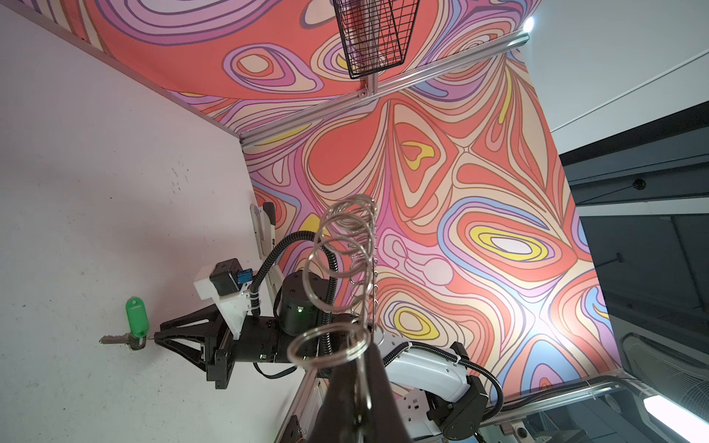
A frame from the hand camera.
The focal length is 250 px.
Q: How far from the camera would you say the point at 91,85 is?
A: Its depth is about 0.360 m.
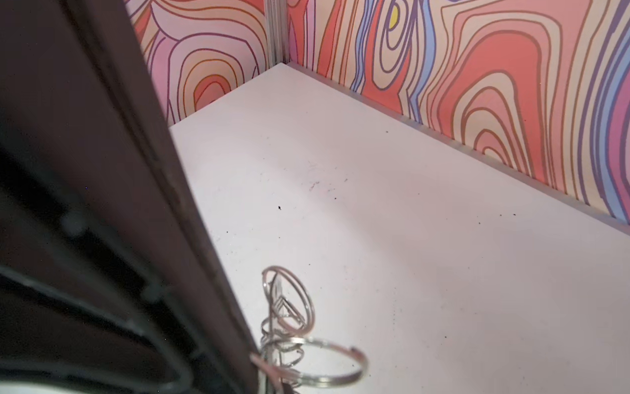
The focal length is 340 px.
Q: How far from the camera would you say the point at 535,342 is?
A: Its depth is about 0.387 m.
